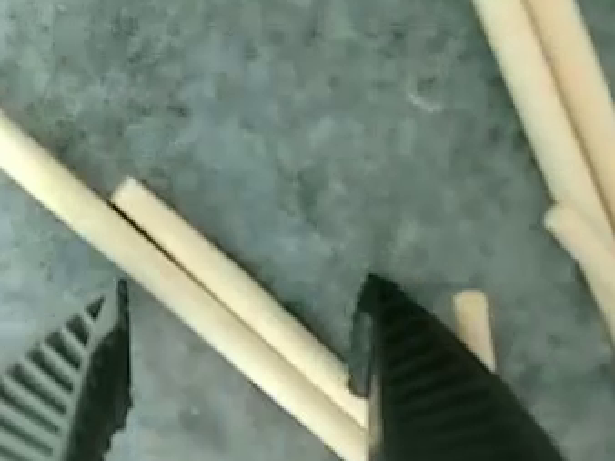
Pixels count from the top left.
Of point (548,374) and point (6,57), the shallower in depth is point (6,57).
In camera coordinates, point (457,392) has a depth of 103 mm.
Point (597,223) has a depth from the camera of 126 mm.
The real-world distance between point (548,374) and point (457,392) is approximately 40 mm.
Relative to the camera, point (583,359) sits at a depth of 138 mm.
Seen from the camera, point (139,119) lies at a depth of 112 mm.
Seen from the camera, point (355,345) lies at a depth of 123 mm.
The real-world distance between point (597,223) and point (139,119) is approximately 67 mm.
